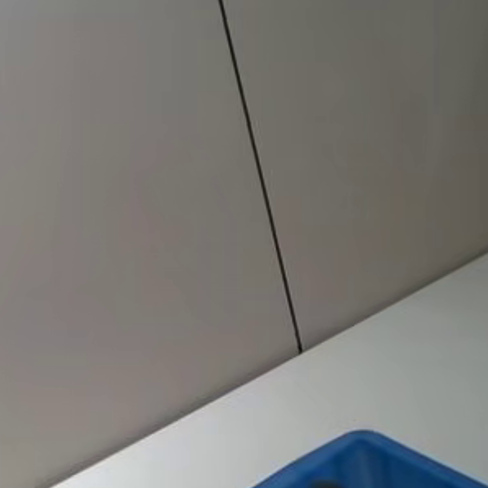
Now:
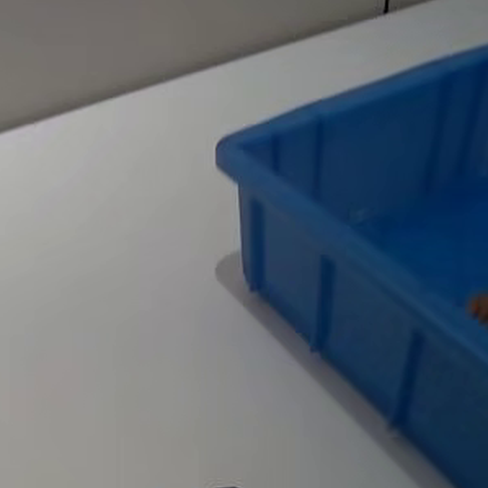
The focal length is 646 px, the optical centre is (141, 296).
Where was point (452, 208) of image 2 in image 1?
out of view
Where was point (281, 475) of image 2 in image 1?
out of view
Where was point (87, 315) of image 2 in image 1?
out of view
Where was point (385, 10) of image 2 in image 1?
[300, 349]
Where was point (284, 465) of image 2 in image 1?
out of view
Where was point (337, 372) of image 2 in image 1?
out of view
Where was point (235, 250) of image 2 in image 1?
out of view
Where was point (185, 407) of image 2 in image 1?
out of view
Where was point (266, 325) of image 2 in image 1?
out of view
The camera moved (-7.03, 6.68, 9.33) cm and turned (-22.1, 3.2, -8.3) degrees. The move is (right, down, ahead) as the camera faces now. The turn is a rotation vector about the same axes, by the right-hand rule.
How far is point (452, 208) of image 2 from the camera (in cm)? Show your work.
Same point in image 1: out of view, so can't triangulate
Depth ≈ 31.9 cm
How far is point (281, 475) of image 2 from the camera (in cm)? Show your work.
Same point in image 1: out of view, so can't triangulate
Depth ≈ 22.4 cm
